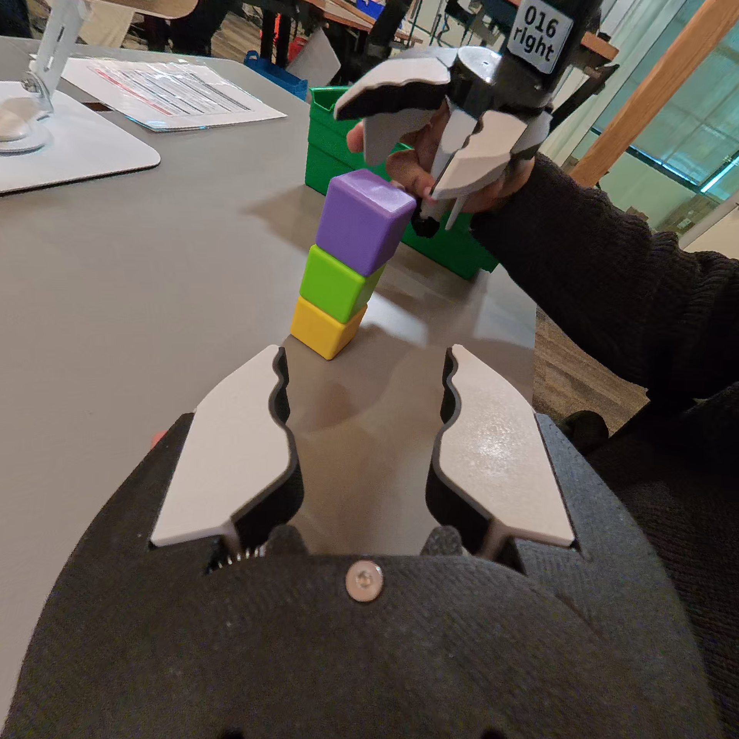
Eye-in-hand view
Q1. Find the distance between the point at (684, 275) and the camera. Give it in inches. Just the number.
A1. 11.7

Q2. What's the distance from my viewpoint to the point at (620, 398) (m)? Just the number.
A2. 1.796

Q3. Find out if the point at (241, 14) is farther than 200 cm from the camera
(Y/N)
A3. Y.

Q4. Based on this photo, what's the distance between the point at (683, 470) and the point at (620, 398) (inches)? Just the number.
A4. 76.8

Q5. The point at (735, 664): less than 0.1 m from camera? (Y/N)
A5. N.

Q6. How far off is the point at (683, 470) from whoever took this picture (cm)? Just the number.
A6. 25.6

